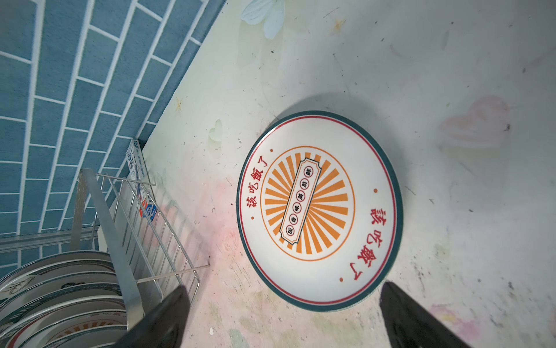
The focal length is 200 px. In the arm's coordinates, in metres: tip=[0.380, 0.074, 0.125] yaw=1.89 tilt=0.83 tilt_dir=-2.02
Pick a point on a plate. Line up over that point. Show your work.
Plate: pixel (319, 197)
Spot straight below the gripper: (349, 250)
Gap right in the image ≈ -0.029 m
Gap up in the image ≈ 0.043 m
Image right, in the arm's axes = (cos(yaw), sin(yaw)) = (cos(1.89), sin(1.89)) = (-0.314, 0.949)
Image up, in the arm's axes = (-sin(yaw), cos(yaw)) = (-0.949, -0.314)
Move = gap right × image right + gap up × image up = -0.029 × (-0.314, 0.949) + 0.043 × (-0.949, -0.314) = (-0.032, -0.041) m
Goal = tip + move = (0.380, 0.074) + (-0.032, -0.041) = (0.348, 0.033) m
Length of the move = √((-0.032)² + (-0.041)²) = 0.052 m
Lined up to begin with (within 0.02 m)? 0.052 ≥ 0.02, so no
